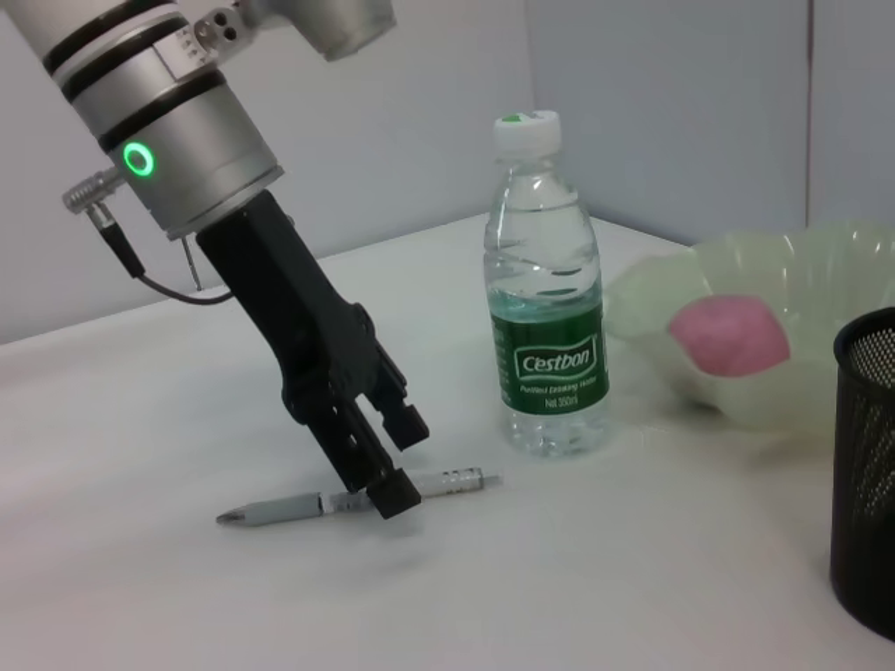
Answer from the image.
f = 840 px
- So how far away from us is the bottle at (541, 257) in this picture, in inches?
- Maybe 16.3 inches.
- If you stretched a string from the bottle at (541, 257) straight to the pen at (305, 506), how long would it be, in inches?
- Looks like 6.9 inches.
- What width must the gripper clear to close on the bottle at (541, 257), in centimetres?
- Something like 5.7 centimetres.
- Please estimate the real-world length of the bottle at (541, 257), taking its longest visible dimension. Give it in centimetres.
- 17.8 centimetres, roughly.
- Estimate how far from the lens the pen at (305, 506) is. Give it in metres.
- 0.437 metres.
